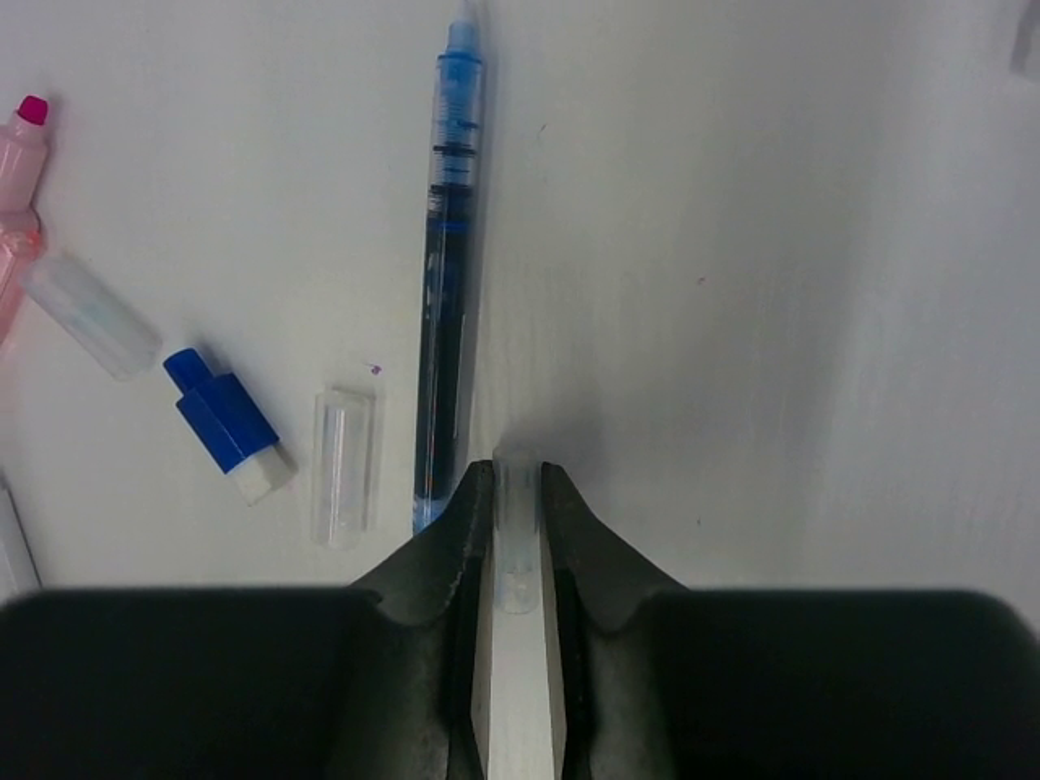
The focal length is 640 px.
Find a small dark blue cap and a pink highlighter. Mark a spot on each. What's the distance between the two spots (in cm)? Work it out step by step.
Small dark blue cap: pixel (218, 407), depth ~ 16.3 cm
Pink highlighter: pixel (17, 236), depth ~ 16.9 cm
Offset across the image ~ 7.3 cm
Depth offset = 16.9 - 16.3 = 0.6 cm
Straight-line distance = sqrt(offset across the image**2 + depth offset**2) = sqrt(7.3**2 + 0.6**2) = 7.3 cm
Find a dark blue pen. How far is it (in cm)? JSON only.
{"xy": [457, 104], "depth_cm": 12.8}
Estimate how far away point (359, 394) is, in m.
0.16
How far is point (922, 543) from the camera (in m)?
0.13
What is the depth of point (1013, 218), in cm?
11.2
